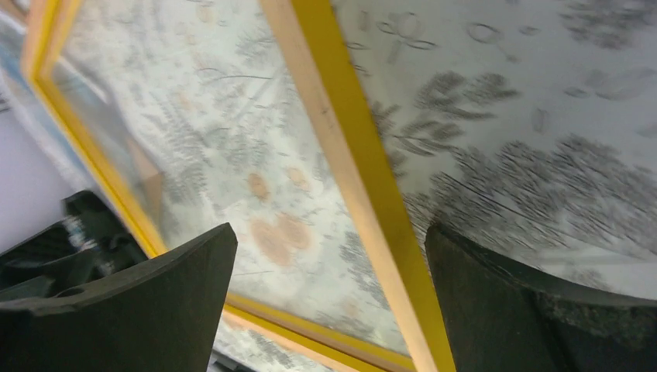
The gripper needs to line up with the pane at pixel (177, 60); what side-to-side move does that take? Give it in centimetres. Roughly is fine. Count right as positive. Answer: -10
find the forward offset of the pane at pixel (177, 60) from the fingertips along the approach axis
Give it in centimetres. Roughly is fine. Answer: 12
